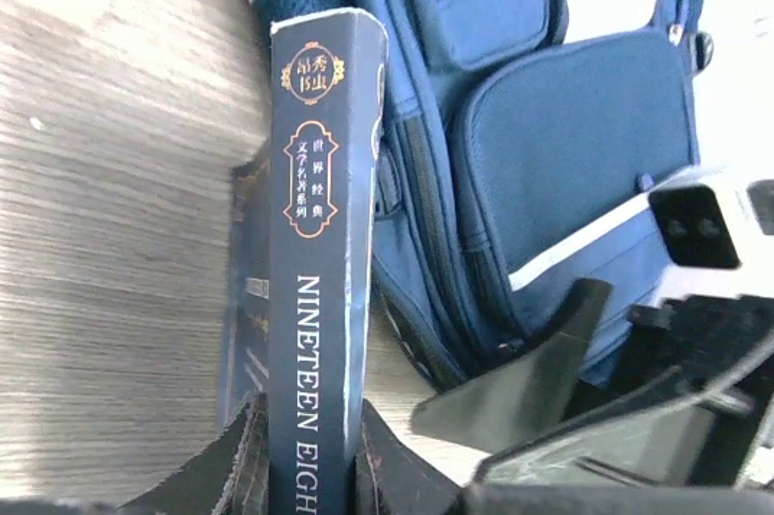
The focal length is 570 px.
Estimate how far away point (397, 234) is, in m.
0.272
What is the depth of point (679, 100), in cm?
38.2
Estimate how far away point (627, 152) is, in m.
0.343
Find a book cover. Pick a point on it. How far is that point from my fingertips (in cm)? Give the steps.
Where the fingertips would meet: pixel (309, 404), depth ~ 14.9 cm
Book cover: pixel (328, 54), depth ~ 9.1 cm
Forward = object depth - fingertip depth = 9.1 - 14.9 = -5.8 cm
Right of the fingertips ~ 0.4 cm
Down from the fingertips ~ -6.4 cm
Distance = sqrt(forward**2 + right**2 + down**2) = sqrt((-5.8)**2 + 0.4**2 + (-6.4)**2) = 8.6 cm
